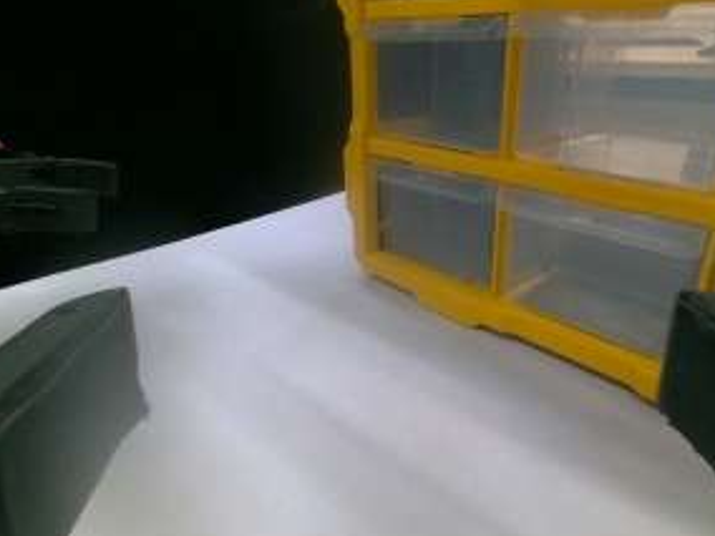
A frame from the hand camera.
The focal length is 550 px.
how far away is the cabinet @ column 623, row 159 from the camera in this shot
approx. 0.288 meters
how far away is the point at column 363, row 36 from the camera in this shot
approx. 0.385 meters
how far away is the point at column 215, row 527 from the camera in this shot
approx. 0.240 meters
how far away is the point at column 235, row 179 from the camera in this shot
approx. 1.449 meters
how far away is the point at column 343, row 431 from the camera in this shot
approx. 0.296 meters
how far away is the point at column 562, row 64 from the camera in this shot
approx. 0.297 meters
